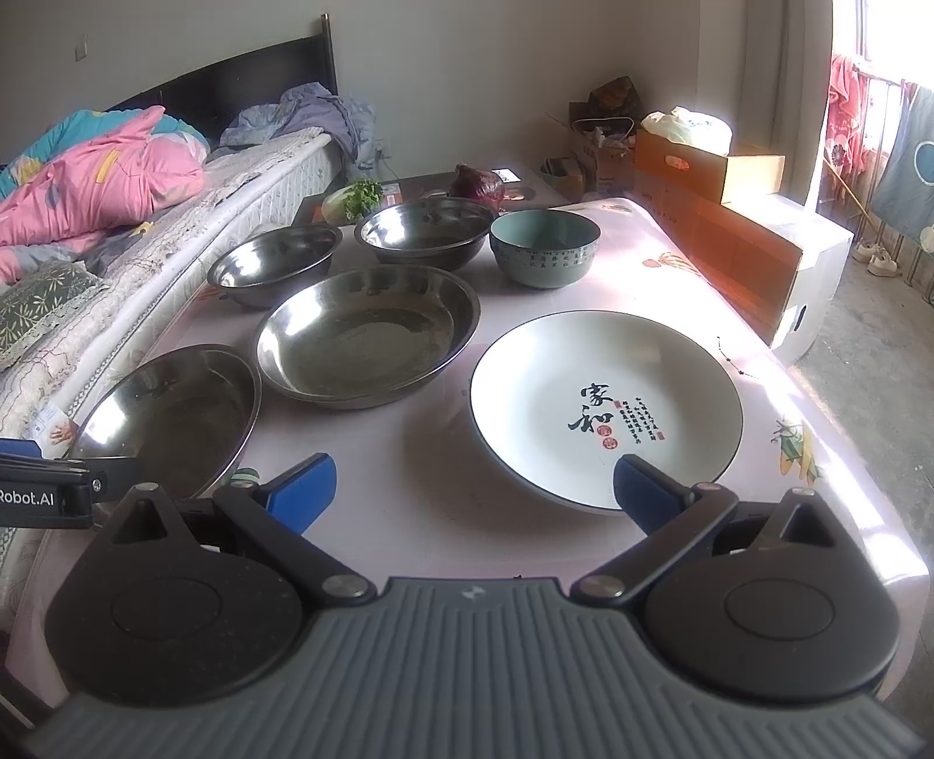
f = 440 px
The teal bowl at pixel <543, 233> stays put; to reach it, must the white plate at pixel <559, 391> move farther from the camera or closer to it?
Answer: Farther.
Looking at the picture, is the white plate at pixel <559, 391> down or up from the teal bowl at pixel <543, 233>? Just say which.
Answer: Down.
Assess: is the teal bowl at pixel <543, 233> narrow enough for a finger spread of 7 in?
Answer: Yes.
